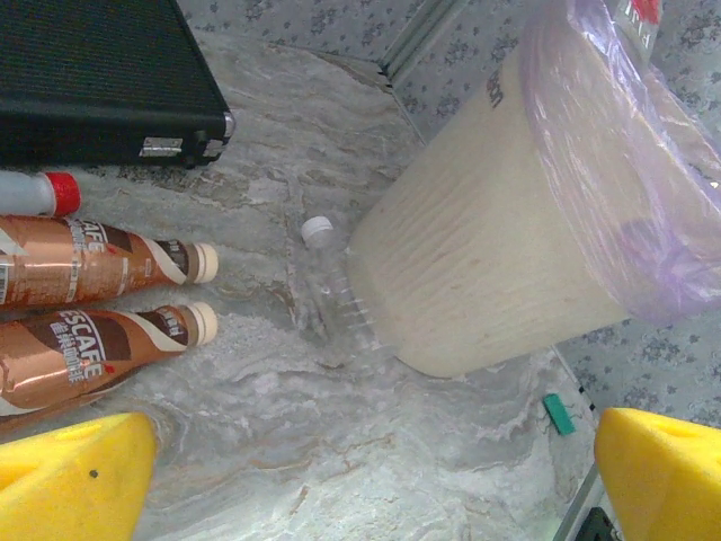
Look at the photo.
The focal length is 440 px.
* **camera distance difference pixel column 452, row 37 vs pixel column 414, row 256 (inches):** 14.3
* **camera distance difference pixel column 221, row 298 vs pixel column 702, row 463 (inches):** 12.2
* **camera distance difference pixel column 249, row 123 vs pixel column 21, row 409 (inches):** 11.1
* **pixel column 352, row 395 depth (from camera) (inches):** 16.0
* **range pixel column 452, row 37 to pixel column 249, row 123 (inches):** 17.5
